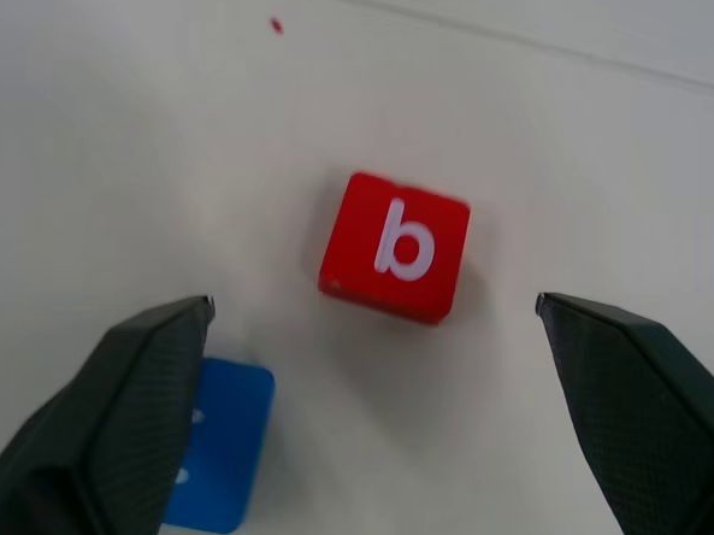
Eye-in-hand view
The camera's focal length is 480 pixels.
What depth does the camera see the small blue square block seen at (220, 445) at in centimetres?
About 9.4 cm.
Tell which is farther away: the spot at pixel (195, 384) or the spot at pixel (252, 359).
I think the spot at pixel (252, 359).
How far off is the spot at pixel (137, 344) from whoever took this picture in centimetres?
Its depth is about 6.9 cm.
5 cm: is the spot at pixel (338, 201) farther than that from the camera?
yes
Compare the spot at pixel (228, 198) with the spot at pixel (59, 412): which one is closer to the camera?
It looks like the spot at pixel (59, 412) is nearer.
